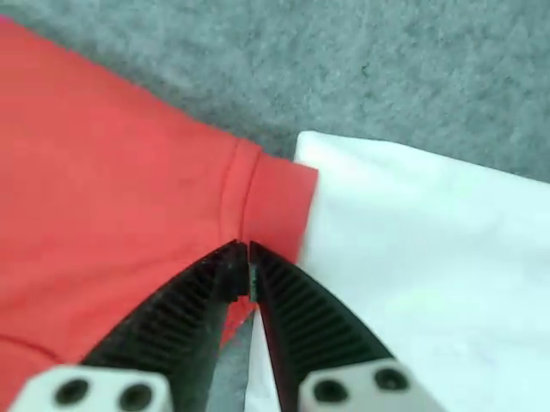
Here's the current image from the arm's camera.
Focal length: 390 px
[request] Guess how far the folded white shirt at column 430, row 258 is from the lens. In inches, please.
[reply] Its depth is about 5.6 inches.
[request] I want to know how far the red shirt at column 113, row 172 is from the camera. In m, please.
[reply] It's roughly 0.134 meters from the lens.
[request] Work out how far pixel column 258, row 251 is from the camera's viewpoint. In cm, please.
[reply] Pixel column 258, row 251 sits about 13.0 centimeters away.
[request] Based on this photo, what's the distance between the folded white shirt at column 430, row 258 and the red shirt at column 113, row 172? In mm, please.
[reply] Straight line: 117 millimeters.
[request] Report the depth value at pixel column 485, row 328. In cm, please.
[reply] 14.9 centimeters from the camera.
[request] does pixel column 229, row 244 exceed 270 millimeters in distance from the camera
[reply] no
